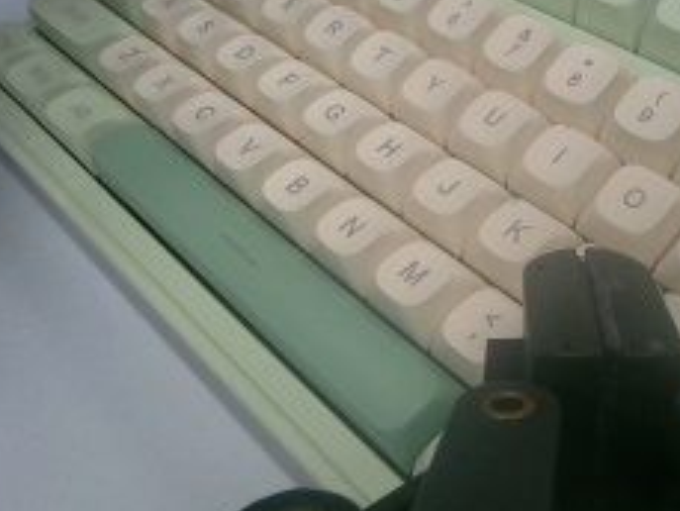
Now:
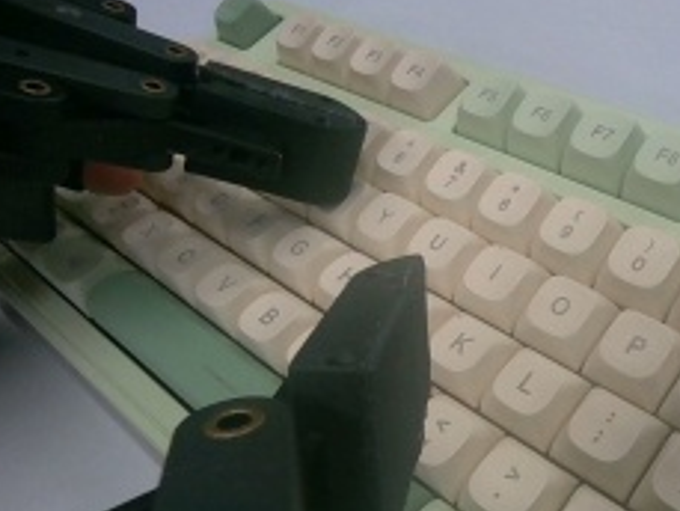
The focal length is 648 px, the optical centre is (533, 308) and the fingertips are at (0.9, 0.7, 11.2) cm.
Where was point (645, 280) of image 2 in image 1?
out of view
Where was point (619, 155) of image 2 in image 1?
out of view
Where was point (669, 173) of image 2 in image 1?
out of view
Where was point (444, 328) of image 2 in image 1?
[496, 213]
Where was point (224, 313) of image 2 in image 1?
[245, 178]
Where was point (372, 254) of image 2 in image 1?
[416, 126]
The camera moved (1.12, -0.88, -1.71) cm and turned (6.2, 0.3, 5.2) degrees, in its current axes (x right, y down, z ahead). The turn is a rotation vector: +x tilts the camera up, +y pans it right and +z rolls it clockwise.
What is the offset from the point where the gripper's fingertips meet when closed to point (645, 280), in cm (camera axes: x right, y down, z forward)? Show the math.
In image 1: out of view, so can't triangulate
Estimated depth ≈ 14.1 cm
Right of the camera = (x - centre x) * depth / focal length = (645 - 533) * 14.1 / 648 = 2.4 cm
Down from the camera = (y - centre y) * depth / focal length = (280 - 308) * 14.1 / 648 = -0.6 cm
From the fingertips = (right, down, depth) - fingertips = (2.4, -0.6, 14.1) - (0.9, 0.7, 11.2) = (1.5, -1.3, 2.9) cm
Between the fingers? no
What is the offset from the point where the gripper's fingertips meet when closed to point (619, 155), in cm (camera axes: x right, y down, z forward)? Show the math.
In image 1: out of view, so can't triangulate
Estimated depth ≈ 16.0 cm
Right of the camera = (x - centre x) * depth / focal length = (619 - 533) * 16.0 / 648 = 2.1 cm
Down from the camera = (y - centre y) * depth / focal length = (155 - 308) * 16.0 / 648 = -3.8 cm
From the fingertips = (right, down, depth) - fingertips = (2.1, -3.8, 16.0) - (0.9, 0.7, 11.2) = (1.2, -4.5, 4.8) cm
Between the fingers? no
